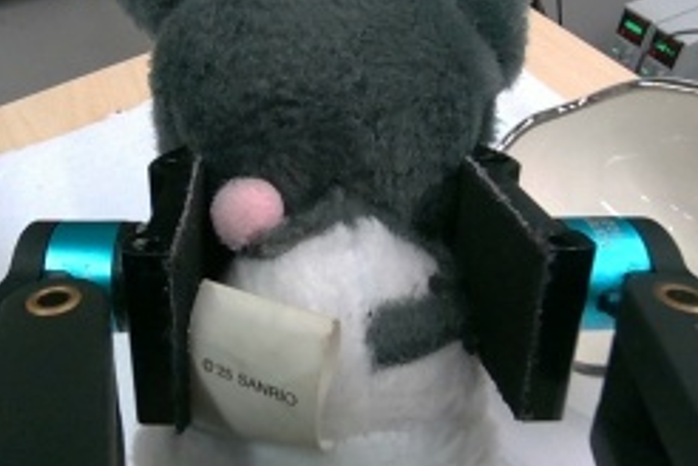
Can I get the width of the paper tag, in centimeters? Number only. 1.8
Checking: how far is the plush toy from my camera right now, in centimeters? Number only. 8.0
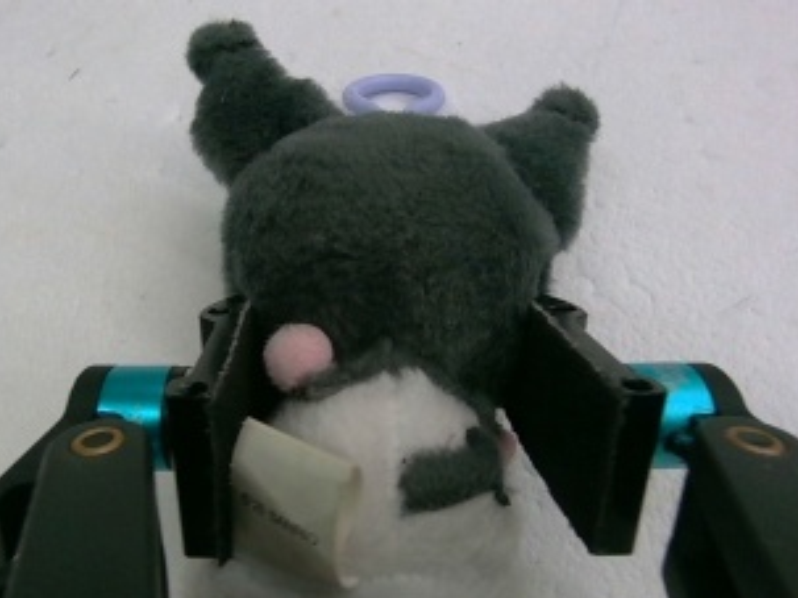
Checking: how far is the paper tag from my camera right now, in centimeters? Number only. 7.2
